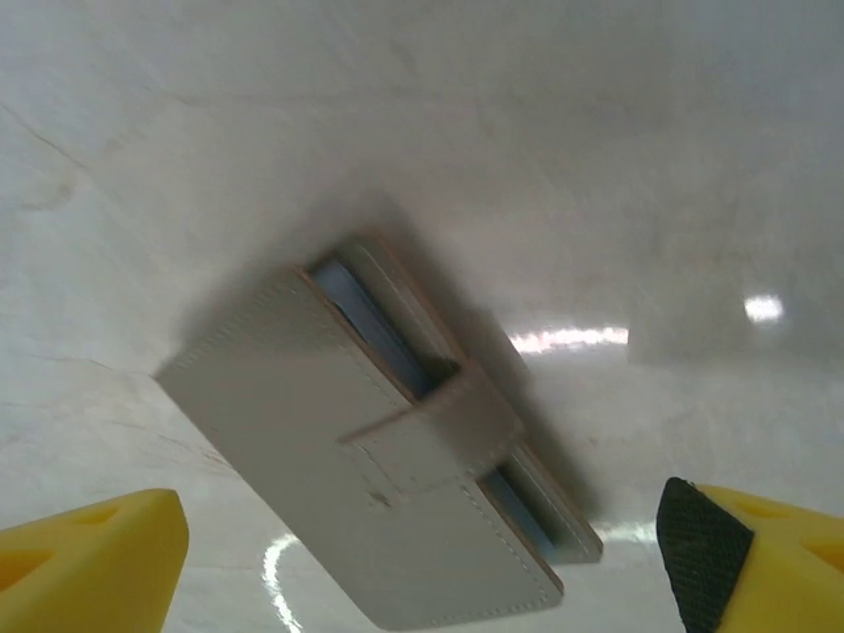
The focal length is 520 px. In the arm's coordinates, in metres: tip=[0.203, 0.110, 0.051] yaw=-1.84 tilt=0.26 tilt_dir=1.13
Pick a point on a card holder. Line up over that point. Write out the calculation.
Card holder: at (364, 504)
Where the gripper would land: (453, 429)
Error right in the image: about -0.023 m
Error up in the image: about -0.028 m
Image right, in the arm's axes = (cos(yaw), sin(yaw)) = (cos(-1.84), sin(-1.84)) = (-0.266, -0.964)
Image up, in the arm's axes = (-sin(yaw), cos(yaw)) = (0.964, -0.266)
Move = error right * image right + error up * image up = -0.023 * (-0.266, -0.964) + (-0.028) * (0.964, -0.266) = (-0.021, 0.030) m
New position = tip + move = (0.203, 0.110) + (-0.021, 0.030) = (0.182, 0.140) m
Length of the move = sqrt((-0.021)^2 + 0.030^2) = 0.037 m
Lined up before moving (within 0.02 m)? 0.037 >= 0.02, so no
